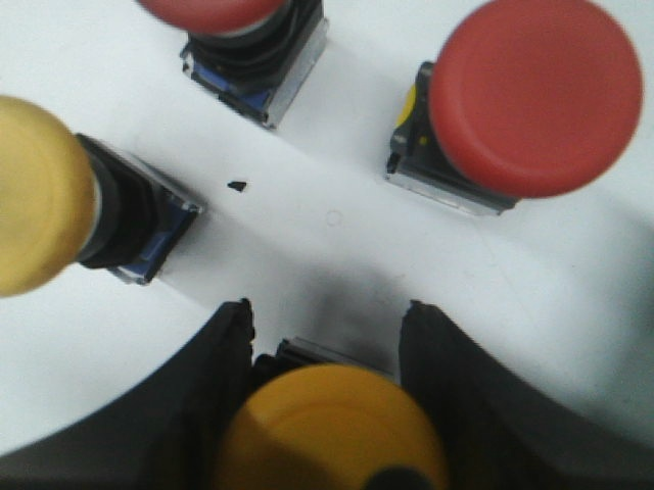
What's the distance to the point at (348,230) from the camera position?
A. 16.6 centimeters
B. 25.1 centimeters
A
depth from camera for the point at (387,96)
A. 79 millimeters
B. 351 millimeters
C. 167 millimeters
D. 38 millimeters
C
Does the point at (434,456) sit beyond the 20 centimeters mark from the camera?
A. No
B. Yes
A
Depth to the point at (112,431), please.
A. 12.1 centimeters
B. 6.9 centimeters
B
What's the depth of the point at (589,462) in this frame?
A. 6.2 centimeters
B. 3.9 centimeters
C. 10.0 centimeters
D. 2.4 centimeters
A
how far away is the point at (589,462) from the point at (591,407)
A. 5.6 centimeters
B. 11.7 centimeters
B
